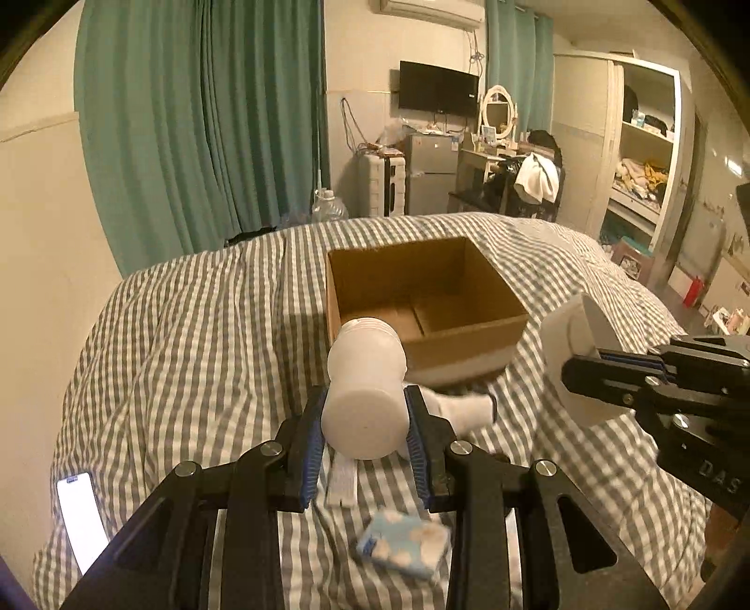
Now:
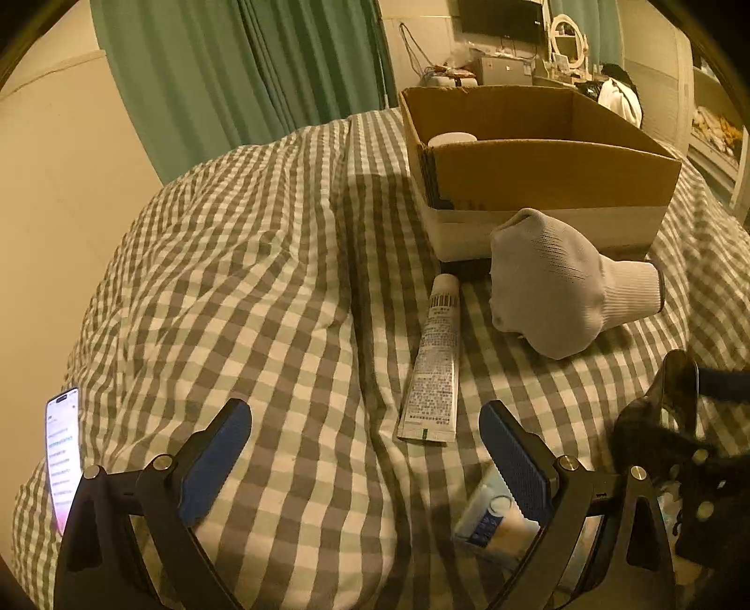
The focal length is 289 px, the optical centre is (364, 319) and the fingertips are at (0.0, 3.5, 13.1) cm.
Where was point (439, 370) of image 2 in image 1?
[347, 469]
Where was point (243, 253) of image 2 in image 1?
[223, 395]
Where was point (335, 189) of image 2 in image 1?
[274, 325]
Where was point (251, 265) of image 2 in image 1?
[231, 405]
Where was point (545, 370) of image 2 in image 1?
[407, 466]
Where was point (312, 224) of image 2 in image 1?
[261, 363]
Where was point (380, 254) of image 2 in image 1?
[308, 390]
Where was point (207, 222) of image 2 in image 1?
[185, 356]
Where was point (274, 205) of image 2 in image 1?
[234, 348]
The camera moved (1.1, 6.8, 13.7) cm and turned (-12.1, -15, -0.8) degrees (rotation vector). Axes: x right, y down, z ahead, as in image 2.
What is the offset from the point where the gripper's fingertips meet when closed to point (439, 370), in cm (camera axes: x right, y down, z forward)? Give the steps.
Match in image 1: (347, 469)
Lens distortion: too large to triangulate
Estimated depth ≈ 16.5 cm
Right of the camera ≈ 4.5 cm
Down from the camera ≈ 3.0 cm
Offset = (right, down, depth) - fingertips = (4.5, 3.0, 16.5) - (0.0, 3.5, 13.1) = (4.5, -0.5, 3.4) cm
Would the fingertips close on that exact spot? no
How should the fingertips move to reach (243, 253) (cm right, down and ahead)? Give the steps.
Match in image 1: (223, 395)
Lens distortion: too large to triangulate
Estimated depth ≈ 19.7 cm
Right of the camera ≈ -8.9 cm
Down from the camera ≈ -4.9 cm
Offset = (right, down, depth) - fingertips = (-8.9, -4.9, 19.7) - (0.0, 3.5, 13.1) = (-8.9, -8.4, 6.6) cm
Would the fingertips close on that exact spot? no
